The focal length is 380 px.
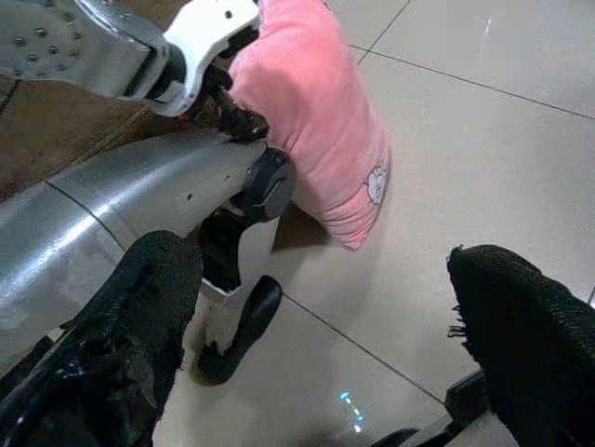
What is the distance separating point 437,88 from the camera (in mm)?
757

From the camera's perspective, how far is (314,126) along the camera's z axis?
1.409 feet

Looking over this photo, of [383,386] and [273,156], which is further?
[383,386]

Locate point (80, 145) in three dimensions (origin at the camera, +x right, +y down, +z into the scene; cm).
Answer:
(-20.1, -6.9, 35.2)

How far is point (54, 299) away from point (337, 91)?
0.360 meters

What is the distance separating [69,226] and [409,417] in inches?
19.75

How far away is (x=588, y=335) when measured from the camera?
6.1cm

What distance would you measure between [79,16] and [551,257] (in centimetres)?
64.4

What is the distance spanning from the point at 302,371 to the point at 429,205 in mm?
346

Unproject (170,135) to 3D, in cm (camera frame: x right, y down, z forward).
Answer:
(-10.7, -7.2, 32.1)

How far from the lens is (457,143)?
27.24 inches

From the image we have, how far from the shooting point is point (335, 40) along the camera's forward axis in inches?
17.68

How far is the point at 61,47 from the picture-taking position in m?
0.201

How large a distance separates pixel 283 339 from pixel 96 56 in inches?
19.67

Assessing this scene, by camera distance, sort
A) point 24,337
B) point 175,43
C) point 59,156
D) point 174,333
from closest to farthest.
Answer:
1. point 174,333
2. point 24,337
3. point 175,43
4. point 59,156

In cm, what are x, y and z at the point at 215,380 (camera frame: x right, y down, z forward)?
(-12.9, 25.6, 60.2)

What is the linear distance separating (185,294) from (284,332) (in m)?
0.556

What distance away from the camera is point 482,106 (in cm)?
71.9

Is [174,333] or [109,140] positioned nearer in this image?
[174,333]

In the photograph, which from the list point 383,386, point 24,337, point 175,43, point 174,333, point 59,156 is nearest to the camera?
point 174,333

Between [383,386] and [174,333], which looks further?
[383,386]

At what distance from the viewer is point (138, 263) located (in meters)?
0.077

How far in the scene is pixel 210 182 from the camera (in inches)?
12.61
